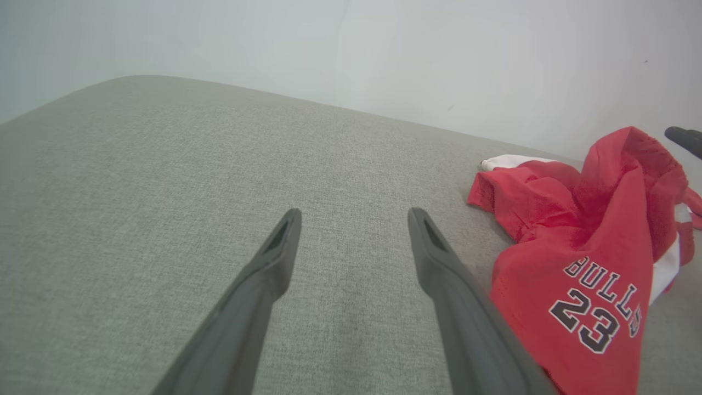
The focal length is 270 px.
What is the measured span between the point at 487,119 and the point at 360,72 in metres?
0.324

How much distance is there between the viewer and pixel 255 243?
18.5 cm

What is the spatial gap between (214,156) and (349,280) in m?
0.172

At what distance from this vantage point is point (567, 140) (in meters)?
0.652

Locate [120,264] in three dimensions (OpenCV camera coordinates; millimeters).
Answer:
(-140, 34, 157)

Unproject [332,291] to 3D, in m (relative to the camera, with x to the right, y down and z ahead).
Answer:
(-0.011, 0.054, 0.172)

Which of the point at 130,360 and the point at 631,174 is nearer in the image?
the point at 130,360

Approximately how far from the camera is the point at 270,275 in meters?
0.080

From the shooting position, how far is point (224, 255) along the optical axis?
0.175m

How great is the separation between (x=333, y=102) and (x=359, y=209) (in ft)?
1.468

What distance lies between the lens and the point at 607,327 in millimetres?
161

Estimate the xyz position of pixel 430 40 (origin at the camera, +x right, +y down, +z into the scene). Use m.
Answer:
(0.165, -0.343, 0.532)

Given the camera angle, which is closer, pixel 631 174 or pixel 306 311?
pixel 306 311

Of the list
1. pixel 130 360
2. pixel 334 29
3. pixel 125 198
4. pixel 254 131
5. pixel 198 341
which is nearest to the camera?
pixel 198 341

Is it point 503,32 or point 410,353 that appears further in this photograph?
point 503,32

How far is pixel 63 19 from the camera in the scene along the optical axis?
0.484m

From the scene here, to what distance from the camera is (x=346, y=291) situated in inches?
6.85

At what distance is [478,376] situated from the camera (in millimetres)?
56

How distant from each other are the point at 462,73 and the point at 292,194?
532 millimetres

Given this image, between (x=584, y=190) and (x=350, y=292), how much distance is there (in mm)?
244

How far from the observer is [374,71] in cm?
56.5

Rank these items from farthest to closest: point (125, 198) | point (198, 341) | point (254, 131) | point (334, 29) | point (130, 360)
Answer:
1. point (334, 29)
2. point (254, 131)
3. point (125, 198)
4. point (130, 360)
5. point (198, 341)

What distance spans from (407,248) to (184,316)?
15.4cm
